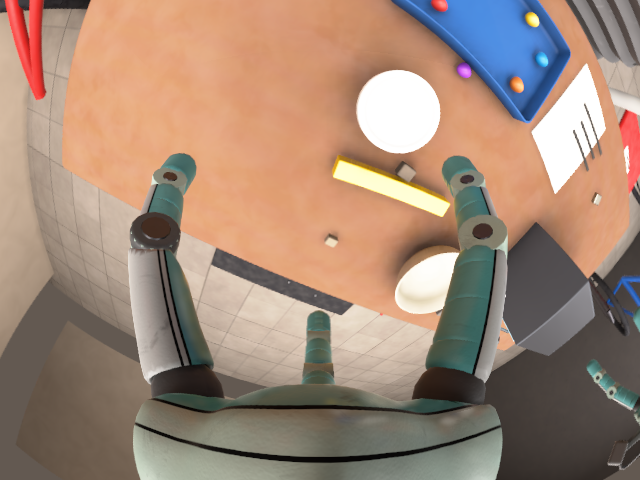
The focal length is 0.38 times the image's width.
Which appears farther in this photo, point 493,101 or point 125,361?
point 125,361

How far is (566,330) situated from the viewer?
0.824 ft

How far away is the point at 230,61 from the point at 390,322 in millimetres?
1875

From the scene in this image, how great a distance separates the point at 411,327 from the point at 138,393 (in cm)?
376.6

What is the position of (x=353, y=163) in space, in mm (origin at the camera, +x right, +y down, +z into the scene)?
(33, -75, 229)

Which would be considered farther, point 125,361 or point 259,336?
point 125,361

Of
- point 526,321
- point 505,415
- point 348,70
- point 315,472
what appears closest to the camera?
point 315,472

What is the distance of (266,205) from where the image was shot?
0.28 meters

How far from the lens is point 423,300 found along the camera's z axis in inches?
13.57

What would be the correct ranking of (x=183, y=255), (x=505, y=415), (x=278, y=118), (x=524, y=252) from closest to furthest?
1. (x=278, y=118)
2. (x=524, y=252)
3. (x=183, y=255)
4. (x=505, y=415)

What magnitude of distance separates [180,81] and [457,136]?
11.89 inches

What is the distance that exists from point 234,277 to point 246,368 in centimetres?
147.3

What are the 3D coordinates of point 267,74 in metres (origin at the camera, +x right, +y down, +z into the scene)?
(-0.050, -0.157, 0.190)

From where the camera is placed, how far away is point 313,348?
14.5 centimetres

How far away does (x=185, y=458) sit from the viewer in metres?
0.02

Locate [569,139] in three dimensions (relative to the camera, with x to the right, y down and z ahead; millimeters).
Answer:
(361, -145, 195)

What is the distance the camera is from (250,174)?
0.829ft

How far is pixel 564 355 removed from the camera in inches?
74.05

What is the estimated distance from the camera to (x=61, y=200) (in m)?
1.05

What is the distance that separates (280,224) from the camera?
0.957 ft

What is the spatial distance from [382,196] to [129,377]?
4.18m

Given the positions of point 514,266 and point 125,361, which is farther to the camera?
point 125,361

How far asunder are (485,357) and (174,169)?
129 mm
